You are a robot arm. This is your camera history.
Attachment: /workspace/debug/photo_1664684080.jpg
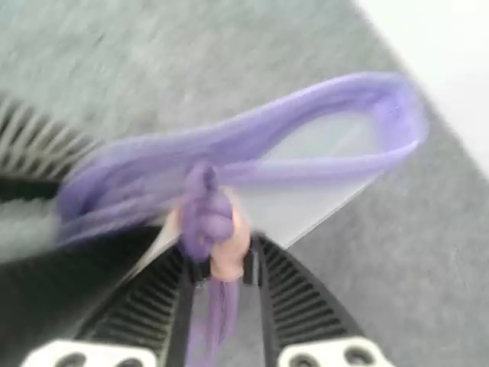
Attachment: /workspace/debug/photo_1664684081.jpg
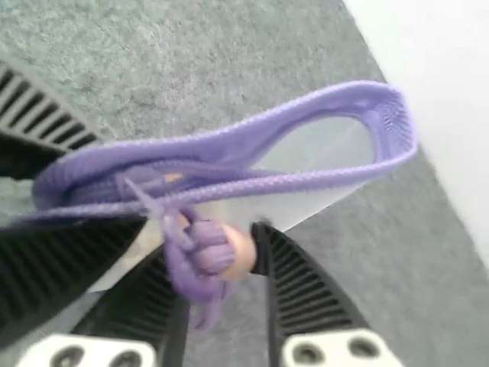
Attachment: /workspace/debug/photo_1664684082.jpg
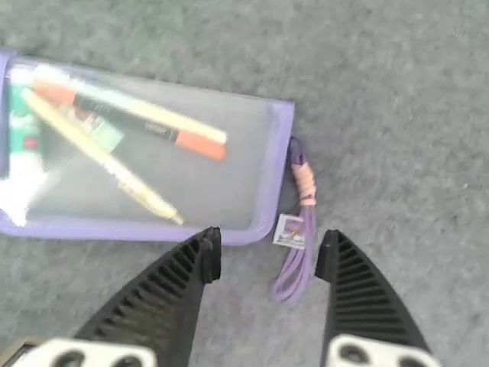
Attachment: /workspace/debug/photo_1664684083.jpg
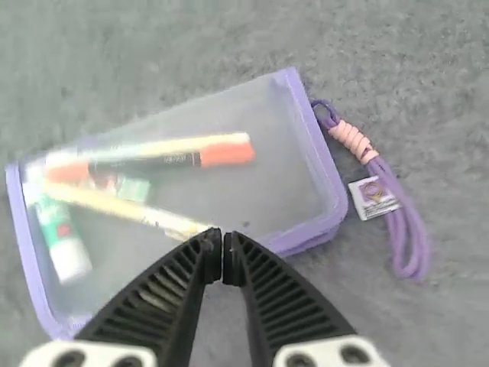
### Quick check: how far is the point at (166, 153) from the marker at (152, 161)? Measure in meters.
0.013

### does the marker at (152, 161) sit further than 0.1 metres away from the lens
yes

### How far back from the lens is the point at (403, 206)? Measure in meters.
0.265

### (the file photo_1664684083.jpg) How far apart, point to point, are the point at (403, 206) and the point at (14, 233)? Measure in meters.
0.287

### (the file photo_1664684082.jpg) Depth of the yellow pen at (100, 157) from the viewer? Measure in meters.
0.273

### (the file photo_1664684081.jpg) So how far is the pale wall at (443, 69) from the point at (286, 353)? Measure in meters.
0.399

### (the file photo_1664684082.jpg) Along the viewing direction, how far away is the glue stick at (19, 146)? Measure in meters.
0.257

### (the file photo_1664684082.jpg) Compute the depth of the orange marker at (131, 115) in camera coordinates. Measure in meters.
0.280

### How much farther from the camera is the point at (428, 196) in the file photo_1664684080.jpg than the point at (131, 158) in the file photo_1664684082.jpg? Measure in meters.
0.107

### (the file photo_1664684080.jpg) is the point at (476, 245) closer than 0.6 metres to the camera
yes

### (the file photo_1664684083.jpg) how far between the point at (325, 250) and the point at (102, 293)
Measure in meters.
0.157

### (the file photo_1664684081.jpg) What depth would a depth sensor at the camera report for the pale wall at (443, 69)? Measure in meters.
0.378

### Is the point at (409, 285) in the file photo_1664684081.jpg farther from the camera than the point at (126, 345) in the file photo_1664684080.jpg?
yes

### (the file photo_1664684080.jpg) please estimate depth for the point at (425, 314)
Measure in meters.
0.346

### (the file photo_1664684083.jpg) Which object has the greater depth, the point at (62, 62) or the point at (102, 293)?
point at (62, 62)

